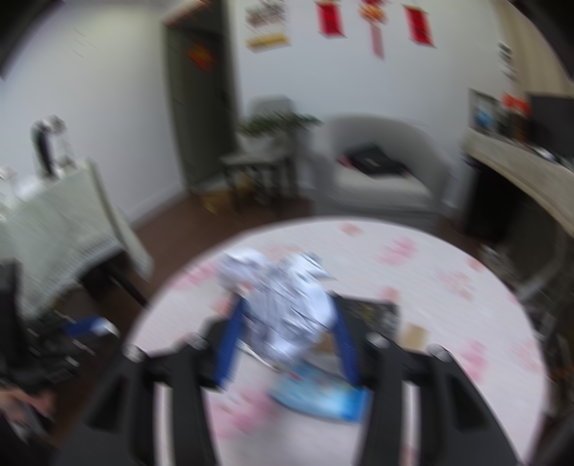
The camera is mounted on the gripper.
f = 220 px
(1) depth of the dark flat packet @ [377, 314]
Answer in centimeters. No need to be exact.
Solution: It's roughly 18 cm from the lens.
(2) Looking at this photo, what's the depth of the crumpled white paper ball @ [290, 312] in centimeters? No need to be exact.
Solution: The crumpled white paper ball @ [290, 312] sits about 10 cm away.
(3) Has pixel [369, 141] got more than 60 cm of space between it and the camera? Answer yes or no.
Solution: yes
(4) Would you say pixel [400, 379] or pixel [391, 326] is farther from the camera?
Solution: Looks like pixel [391, 326].
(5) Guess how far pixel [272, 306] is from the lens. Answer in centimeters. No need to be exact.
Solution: That's 10 cm.
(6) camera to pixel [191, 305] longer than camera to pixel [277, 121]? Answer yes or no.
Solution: no
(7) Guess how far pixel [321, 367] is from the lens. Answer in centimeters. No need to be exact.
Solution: Roughly 15 cm from the viewpoint.
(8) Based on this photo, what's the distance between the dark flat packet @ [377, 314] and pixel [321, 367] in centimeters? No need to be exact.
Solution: Roughly 7 cm.
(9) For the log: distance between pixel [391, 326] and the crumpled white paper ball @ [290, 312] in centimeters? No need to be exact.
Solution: Best guess: 12 cm.
